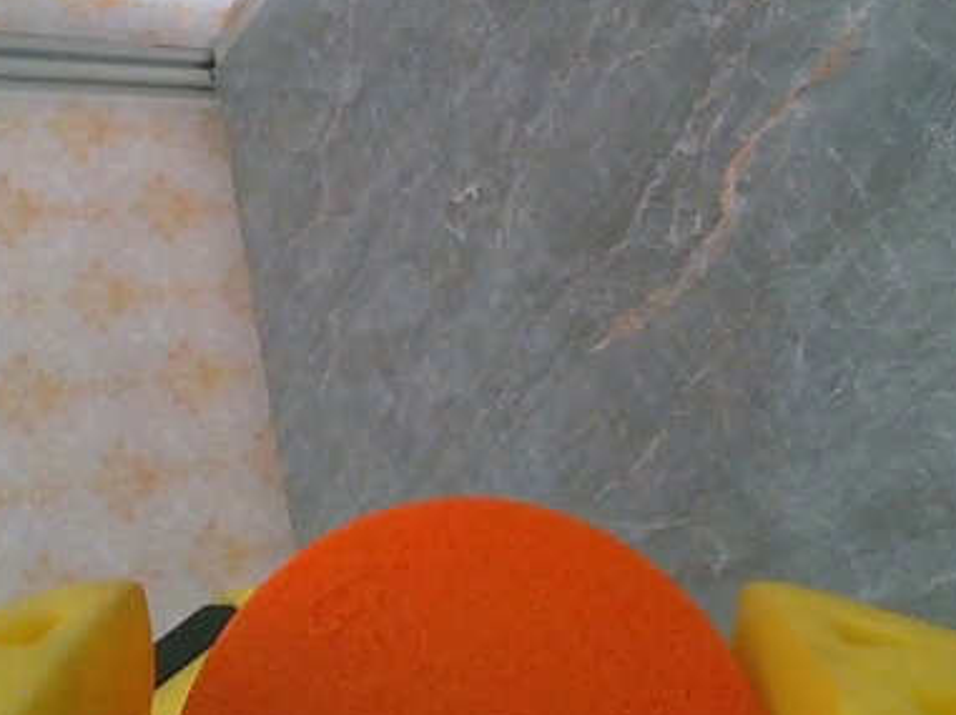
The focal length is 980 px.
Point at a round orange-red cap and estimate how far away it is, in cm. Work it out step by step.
Location: (470, 683)
Opposite edges: (194, 684), (748, 684)
Span in the image = 748 - 194 = 554 px
True span ≈ 4.6 cm
Distance from the camera = focal length · true span / span in the image = 980 · 4.6 / 554 = 8.1 cm
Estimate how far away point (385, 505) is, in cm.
59.6
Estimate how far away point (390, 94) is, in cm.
56.9
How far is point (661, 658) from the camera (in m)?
0.080
